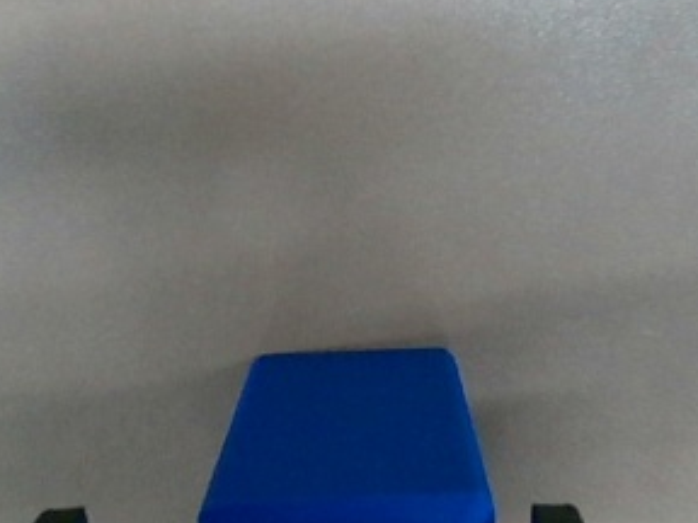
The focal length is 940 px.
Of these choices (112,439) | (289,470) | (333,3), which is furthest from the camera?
(112,439)

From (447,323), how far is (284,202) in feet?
0.150

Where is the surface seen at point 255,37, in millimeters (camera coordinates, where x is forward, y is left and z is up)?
(199, 20, 49)

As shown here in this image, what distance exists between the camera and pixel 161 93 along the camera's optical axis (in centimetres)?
20.3

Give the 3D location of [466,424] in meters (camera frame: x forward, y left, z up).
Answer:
(0.175, -0.022, -0.030)

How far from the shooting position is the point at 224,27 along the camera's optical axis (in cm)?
19.9

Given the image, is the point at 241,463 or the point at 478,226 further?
the point at 478,226

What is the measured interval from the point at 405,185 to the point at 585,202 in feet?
0.130

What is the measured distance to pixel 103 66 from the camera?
0.203 m

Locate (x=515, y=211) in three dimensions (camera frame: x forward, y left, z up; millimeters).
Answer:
(206, -37, 11)

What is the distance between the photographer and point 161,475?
0.225 meters

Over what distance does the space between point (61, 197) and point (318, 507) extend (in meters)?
0.100

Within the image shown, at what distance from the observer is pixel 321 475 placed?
0.158m

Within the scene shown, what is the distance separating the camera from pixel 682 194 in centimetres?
20.3

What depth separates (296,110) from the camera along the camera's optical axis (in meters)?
0.203

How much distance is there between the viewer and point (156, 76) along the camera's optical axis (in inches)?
7.97

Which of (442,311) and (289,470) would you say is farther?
(442,311)

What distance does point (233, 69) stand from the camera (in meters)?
0.201

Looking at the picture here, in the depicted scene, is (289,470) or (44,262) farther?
(44,262)

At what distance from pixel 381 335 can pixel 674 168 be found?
0.246ft

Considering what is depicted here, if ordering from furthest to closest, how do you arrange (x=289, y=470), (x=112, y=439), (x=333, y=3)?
1. (x=112, y=439)
2. (x=333, y=3)
3. (x=289, y=470)

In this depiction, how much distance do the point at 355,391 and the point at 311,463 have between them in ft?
0.104
